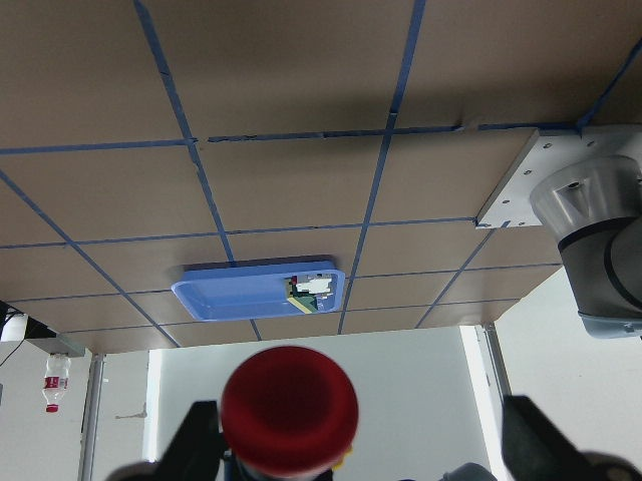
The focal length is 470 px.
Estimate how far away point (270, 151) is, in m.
0.583
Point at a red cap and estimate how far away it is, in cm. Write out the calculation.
Position in the image: (288, 401)
Endpoints: (221, 411), (357, 411)
Apparent span = 357 − 221 = 136 px
Physical span ≈ 3.8 cm
Depth = focal length × physical span ÷ apparent span = 470 × 3.8 ÷ 136 = 13.1 cm
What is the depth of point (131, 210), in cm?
67.6
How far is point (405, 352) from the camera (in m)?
2.579
